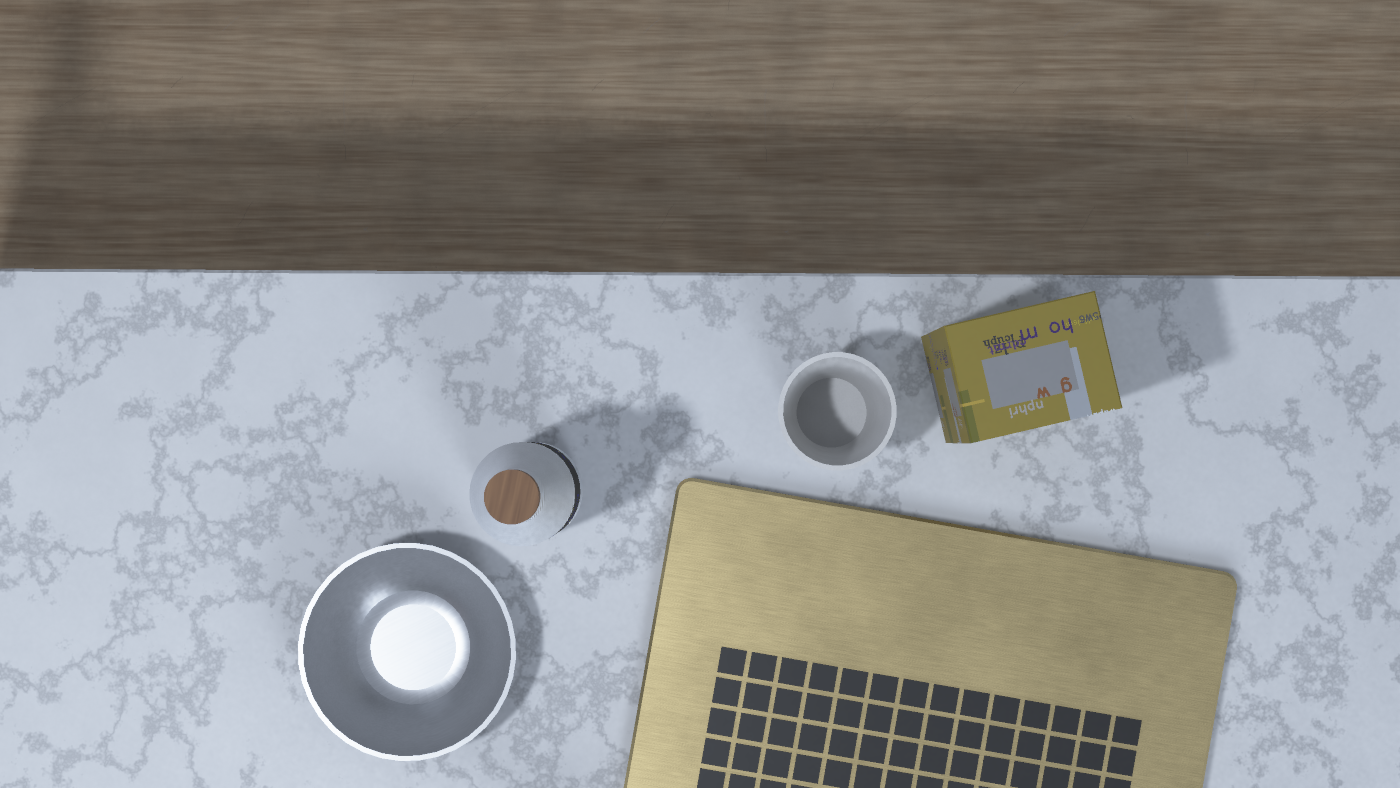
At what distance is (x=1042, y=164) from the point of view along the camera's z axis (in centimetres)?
269.9

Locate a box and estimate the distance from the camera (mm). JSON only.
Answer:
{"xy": [1021, 369], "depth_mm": 1688}

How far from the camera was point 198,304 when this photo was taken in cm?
186.5

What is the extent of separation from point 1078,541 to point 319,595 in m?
0.469

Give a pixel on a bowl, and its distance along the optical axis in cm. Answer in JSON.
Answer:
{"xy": [407, 651], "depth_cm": 185.8}

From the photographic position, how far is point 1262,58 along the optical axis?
8.861 feet

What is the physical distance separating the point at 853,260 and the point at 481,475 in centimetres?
103.5

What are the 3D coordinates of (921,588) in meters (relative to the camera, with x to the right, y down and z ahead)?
(0.137, 0.120, 1.851)

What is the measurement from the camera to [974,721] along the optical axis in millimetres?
1849

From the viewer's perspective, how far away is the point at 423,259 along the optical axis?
8.850ft

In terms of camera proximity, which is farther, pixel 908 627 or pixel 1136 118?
pixel 1136 118

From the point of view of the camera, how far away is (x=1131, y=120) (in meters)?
2.700

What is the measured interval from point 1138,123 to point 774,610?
99.3cm

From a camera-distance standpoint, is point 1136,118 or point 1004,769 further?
point 1136,118

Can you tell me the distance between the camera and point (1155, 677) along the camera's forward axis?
1850 millimetres

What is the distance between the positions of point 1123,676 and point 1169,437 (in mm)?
151

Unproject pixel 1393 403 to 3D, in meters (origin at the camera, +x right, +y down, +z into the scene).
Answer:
(0.431, 0.006, 1.865)

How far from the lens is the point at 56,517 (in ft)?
6.113
